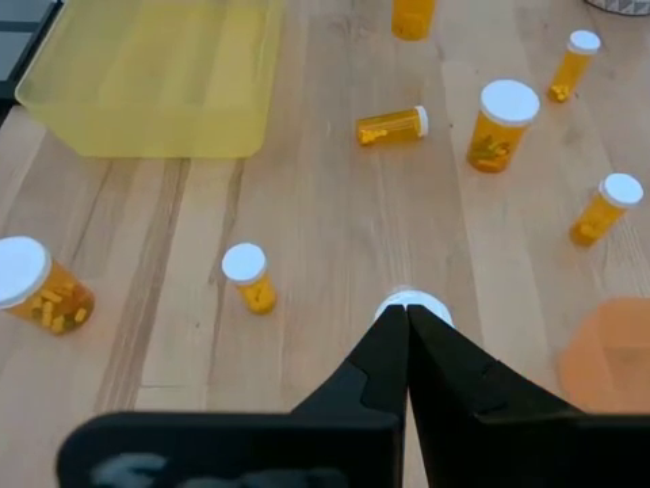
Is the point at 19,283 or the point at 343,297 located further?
the point at 343,297

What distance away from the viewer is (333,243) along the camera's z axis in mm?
346

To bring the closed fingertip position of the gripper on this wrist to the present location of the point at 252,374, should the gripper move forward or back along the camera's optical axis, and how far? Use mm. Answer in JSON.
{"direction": "forward", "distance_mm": 190}

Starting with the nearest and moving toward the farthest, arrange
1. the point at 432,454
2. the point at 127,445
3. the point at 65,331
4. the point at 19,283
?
the point at 127,445, the point at 432,454, the point at 19,283, the point at 65,331

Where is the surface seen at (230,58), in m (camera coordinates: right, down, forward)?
(-0.096, -0.191, 0.463)

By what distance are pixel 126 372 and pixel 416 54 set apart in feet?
1.299

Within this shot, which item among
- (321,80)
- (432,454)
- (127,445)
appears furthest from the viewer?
(321,80)

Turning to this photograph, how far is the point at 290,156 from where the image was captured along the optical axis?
1.292 feet

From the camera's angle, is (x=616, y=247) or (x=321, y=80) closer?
(x=616, y=247)

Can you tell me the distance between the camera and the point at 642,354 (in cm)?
28.6

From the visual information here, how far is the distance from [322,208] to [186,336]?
0.468 feet

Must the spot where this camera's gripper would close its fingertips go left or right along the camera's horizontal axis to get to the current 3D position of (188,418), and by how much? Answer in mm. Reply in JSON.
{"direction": "left", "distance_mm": 31}

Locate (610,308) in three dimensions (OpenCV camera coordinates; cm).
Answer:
(16.6, 3.7, 24.1)

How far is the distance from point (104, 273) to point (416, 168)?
0.863 feet

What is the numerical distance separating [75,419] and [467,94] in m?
0.418

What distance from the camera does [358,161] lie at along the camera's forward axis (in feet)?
1.267

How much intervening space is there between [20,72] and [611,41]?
62.0cm

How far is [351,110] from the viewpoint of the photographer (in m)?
0.419

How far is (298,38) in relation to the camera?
18.83 inches

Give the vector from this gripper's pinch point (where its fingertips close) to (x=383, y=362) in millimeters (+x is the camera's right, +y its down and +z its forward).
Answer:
(-10, 1, -35)

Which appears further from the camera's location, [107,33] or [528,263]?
[107,33]

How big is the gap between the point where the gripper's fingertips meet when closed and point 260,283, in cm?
18.9

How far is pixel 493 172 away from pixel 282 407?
0.257 m

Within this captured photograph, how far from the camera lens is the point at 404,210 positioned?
1.174 feet

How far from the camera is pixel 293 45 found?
18.58 inches

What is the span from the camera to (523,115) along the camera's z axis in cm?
31.7

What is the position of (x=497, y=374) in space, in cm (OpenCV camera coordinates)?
(2.7, 2.1, 6.7)
